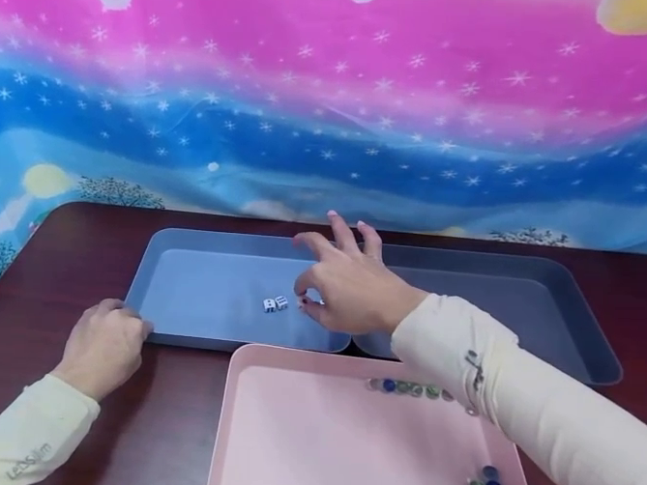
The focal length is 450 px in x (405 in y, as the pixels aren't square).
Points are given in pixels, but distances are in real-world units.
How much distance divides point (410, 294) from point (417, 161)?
0.234 m

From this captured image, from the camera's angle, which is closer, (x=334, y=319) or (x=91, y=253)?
(x=334, y=319)

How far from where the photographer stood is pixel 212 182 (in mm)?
627

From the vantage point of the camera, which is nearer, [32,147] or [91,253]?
[32,147]

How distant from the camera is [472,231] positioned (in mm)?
721

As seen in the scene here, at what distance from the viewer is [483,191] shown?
618 millimetres

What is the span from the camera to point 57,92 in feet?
1.663

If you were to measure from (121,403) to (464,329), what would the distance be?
364 mm

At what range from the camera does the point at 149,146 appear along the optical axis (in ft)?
1.811

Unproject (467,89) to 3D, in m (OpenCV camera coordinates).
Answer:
(0.143, -0.174, 0.495)

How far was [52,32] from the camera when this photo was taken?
0.425 metres

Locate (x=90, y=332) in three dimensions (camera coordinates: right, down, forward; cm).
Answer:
(-22.1, 9.8, 40.8)

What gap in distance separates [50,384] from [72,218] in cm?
40.6

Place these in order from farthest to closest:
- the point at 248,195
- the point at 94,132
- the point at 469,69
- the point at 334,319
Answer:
the point at 248,195, the point at 94,132, the point at 469,69, the point at 334,319

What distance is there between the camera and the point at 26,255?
606 millimetres

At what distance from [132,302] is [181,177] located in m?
0.203

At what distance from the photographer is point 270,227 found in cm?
73.7

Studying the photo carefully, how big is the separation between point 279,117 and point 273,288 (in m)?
0.252

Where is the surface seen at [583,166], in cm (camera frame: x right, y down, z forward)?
(30.1, -10.4, 61.9)

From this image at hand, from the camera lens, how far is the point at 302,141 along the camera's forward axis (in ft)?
1.845

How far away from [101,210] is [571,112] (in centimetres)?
65.0

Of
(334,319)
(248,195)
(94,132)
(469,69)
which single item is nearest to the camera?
(334,319)

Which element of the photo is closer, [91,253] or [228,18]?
[228,18]
